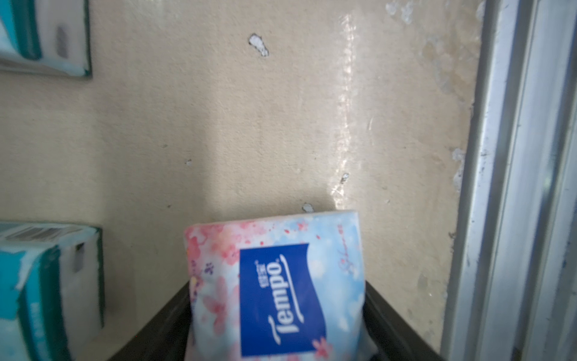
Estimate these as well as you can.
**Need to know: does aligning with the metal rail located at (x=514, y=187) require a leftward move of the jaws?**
No

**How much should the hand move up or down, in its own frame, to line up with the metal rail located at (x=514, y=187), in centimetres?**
up 3.3

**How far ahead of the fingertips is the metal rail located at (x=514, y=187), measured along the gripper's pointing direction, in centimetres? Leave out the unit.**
3.2

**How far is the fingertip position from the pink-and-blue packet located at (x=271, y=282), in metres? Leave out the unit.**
0.033

